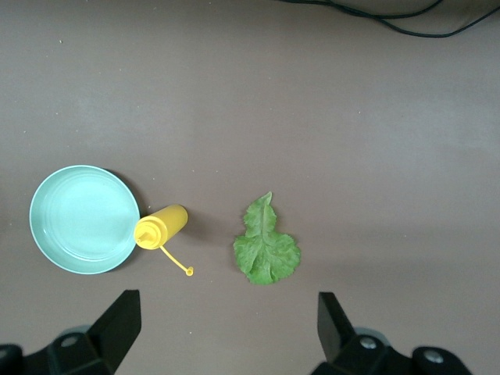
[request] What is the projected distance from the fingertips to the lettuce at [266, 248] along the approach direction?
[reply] 0.380 m
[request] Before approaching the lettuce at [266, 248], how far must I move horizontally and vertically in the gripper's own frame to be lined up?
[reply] 0.040 m to the right, 0.094 m down
